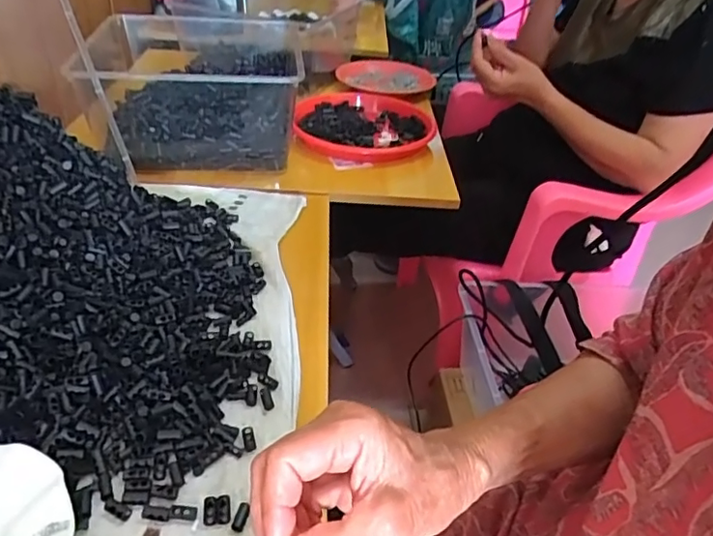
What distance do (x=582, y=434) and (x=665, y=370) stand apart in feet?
0.296

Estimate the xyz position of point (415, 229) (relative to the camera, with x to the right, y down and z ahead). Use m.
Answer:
(0.104, -0.067, 1.003)

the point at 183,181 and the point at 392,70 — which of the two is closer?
the point at 183,181

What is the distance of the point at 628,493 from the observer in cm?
30.9

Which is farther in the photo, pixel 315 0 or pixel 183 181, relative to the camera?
pixel 315 0

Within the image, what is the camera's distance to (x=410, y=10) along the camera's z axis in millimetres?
1717

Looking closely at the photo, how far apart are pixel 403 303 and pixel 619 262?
1.521ft

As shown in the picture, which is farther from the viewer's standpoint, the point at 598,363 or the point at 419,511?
the point at 598,363

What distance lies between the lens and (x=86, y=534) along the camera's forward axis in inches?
15.12

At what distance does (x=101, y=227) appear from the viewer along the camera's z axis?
57.0cm

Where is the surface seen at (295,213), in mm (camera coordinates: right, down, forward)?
(-78, -69, 726)

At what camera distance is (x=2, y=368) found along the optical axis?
0.449 meters

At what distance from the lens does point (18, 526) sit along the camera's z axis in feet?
1.231

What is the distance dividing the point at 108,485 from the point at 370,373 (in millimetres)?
797

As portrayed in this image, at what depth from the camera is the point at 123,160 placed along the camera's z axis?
0.652 metres

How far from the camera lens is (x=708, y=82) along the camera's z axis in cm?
79.6

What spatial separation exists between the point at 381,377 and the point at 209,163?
0.588 m

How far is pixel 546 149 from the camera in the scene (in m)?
0.978

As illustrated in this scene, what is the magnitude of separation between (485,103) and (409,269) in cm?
41.4

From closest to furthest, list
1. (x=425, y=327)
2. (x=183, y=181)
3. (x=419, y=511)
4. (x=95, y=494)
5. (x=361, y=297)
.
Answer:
1. (x=419, y=511)
2. (x=95, y=494)
3. (x=183, y=181)
4. (x=425, y=327)
5. (x=361, y=297)

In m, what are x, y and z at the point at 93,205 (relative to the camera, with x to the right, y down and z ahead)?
(-0.270, -0.064, 0.585)

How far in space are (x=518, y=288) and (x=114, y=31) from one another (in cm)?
78.5

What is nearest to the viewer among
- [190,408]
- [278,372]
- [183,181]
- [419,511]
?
[419,511]
